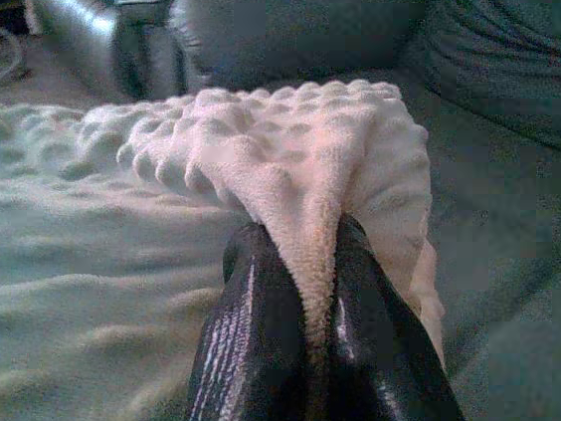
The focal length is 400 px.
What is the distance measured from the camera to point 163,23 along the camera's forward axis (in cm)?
82.6

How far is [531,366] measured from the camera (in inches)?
16.39

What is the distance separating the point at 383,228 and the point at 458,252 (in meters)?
0.431

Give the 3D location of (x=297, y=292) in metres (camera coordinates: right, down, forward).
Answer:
(0.003, 0.013, 0.066)

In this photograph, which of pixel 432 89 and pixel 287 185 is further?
pixel 432 89

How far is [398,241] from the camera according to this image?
0.116 metres

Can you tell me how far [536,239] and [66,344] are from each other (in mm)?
606

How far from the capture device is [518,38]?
29.59 inches

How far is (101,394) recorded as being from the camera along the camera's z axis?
75 millimetres

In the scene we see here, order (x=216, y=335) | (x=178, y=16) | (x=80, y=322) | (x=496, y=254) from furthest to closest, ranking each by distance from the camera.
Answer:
(x=178, y=16), (x=496, y=254), (x=80, y=322), (x=216, y=335)

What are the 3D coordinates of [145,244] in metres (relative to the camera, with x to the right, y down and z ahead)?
(-0.036, 0.009, 0.105)

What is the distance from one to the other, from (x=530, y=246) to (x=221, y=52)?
0.560 meters

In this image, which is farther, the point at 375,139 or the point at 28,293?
the point at 375,139

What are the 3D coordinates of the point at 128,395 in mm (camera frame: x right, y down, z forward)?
(-29, 35, 75)

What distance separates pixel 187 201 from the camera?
0.387ft

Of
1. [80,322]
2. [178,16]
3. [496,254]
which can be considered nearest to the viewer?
[80,322]

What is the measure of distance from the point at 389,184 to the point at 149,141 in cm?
8.3

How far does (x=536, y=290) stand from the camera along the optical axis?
474 mm

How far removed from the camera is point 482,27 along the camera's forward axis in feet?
2.598

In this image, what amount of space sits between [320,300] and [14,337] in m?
0.062

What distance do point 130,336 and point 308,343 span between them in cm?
4.2

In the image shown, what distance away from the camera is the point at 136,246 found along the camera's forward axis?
0.341ft
